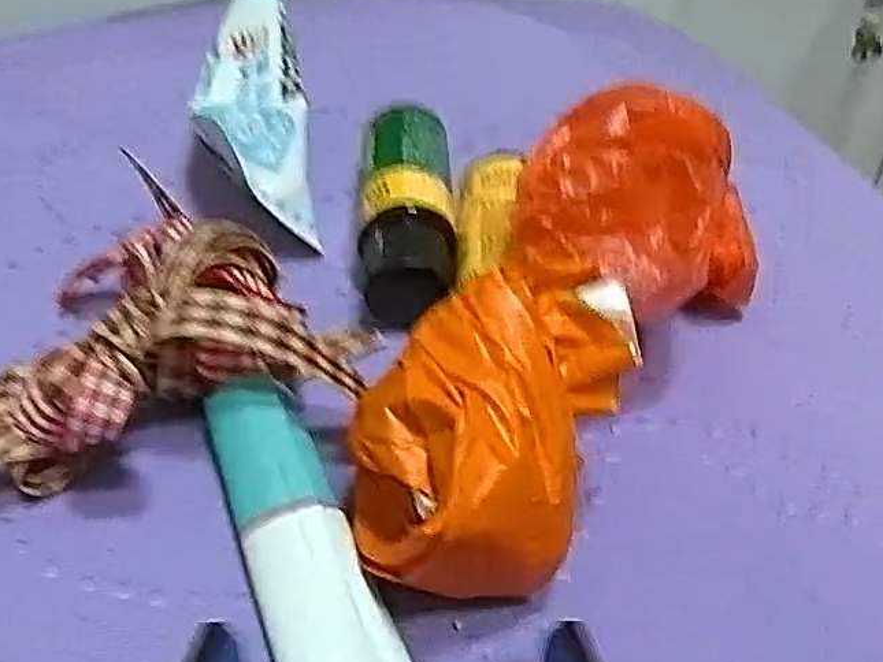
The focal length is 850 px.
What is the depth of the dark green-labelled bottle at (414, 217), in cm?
19.5
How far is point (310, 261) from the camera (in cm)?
20.7
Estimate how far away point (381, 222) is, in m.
0.189
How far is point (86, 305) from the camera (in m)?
0.193
